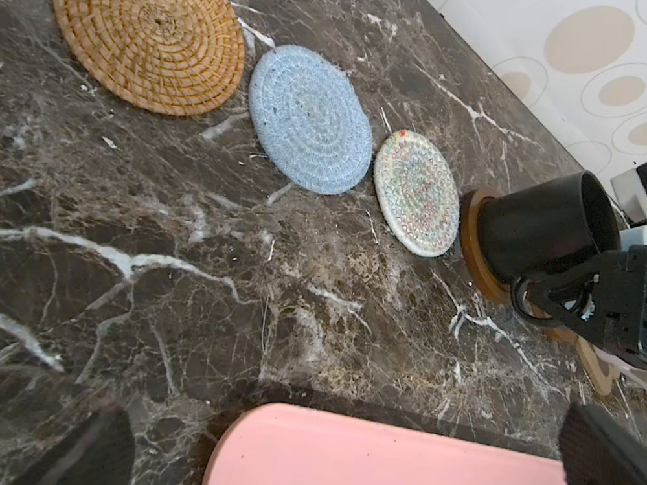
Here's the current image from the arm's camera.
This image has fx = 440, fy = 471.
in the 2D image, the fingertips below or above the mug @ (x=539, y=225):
below
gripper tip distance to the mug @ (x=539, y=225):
32.1 cm
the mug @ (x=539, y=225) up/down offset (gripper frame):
10.7 cm down
